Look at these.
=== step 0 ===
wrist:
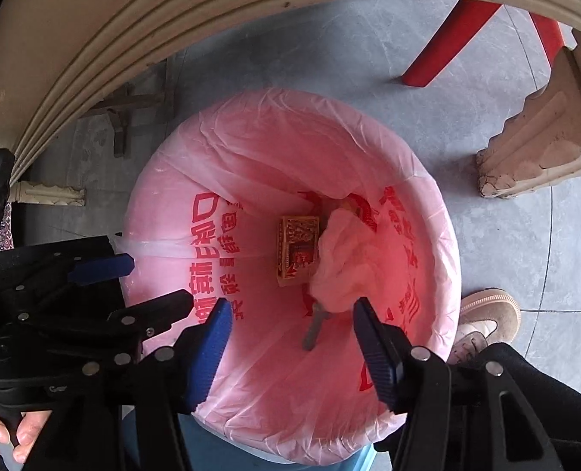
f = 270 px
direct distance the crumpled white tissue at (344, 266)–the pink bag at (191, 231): 7.0 inches
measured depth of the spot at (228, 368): 9.1 inches
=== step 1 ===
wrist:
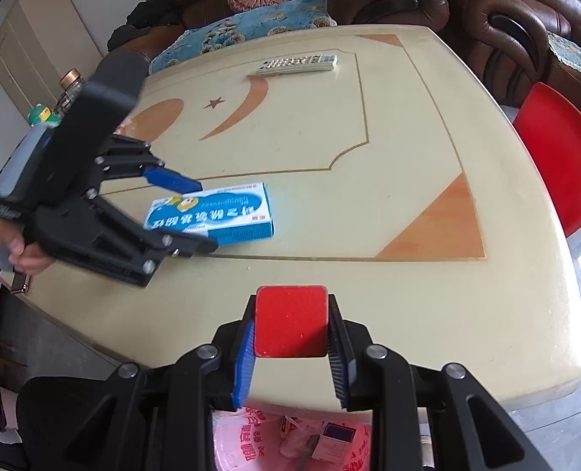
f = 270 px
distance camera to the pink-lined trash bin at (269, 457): 14.8 inches
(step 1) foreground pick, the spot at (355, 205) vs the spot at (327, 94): the spot at (355, 205)
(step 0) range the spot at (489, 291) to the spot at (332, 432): 11.7 inches
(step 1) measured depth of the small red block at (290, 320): 3.9 inches
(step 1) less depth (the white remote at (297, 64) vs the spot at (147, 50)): the white remote at (297, 64)
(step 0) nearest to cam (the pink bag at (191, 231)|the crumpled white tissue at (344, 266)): the pink bag
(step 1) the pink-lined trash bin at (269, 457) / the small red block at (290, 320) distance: 19.1 inches
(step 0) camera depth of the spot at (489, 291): 11.2 inches
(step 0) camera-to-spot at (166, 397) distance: 2.2 inches
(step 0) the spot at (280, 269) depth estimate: 14.7 inches
